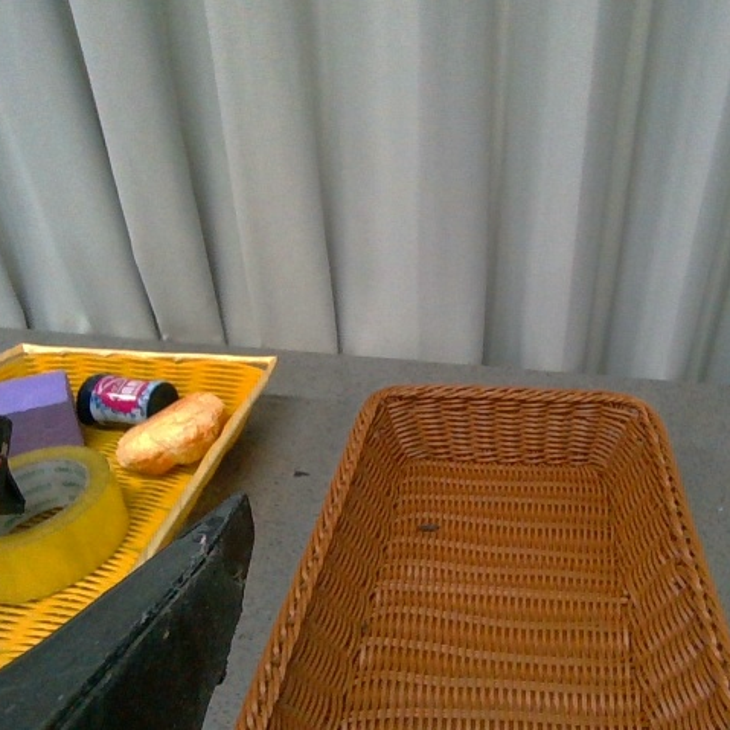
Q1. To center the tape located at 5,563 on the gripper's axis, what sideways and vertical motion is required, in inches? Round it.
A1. left by 11 inches and down by 9 inches

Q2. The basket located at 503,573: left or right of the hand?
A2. right

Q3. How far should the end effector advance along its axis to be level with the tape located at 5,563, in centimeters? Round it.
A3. 20 centimeters

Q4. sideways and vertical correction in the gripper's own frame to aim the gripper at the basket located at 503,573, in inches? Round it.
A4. right by 1 inch / down by 10 inches

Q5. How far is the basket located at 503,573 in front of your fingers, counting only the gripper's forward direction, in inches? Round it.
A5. 9 inches

